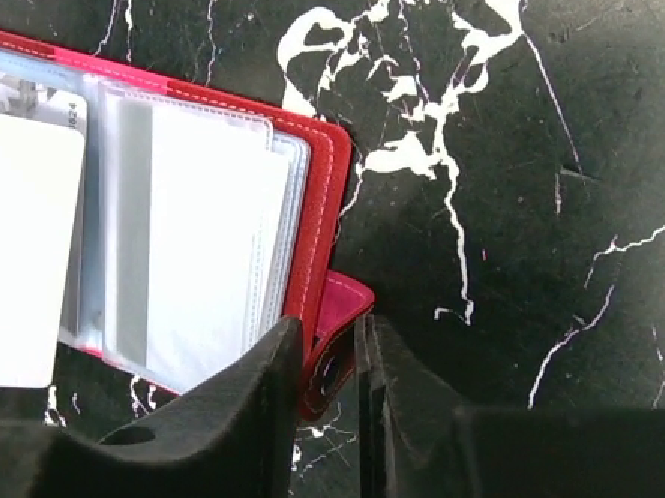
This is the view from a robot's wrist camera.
Question: please estimate depth for pixel [403, 297]
Tell me briefly.
Answer: Measured from the camera, pixel [403, 297] is 16.3 centimetres away.

Question: Work out how far pixel [45, 365] is from pixel [5, 144]. Use a full sentence.
Answer: In the real scene, pixel [45, 365] and pixel [5, 144] are separated by 6.9 centimetres, point to point.

Question: please estimate depth for pixel [5, 144]
Tell me briefly.
Answer: Pixel [5, 144] lies at roughly 15.8 centimetres from the camera.

Question: Given 11 centimetres, is pixel [359, 321] nearer the camera than that?
Answer: no

Question: From the camera's point of view, is pixel [45, 365] or pixel [472, 225] farther away? Use a full sentence.
Answer: Comparing how far pixel [472, 225] and pixel [45, 365] are from the camera, the farther is pixel [45, 365].

Question: distance camera pixel [497, 242]
Use a full sentence.
Answer: From where the picture was taken, pixel [497, 242] is about 14.8 centimetres away.

Question: Estimate the distance between the camera and pixel [641, 54]. Tell me briefly.
Answer: From the lens, pixel [641, 54] is about 12.4 centimetres away.

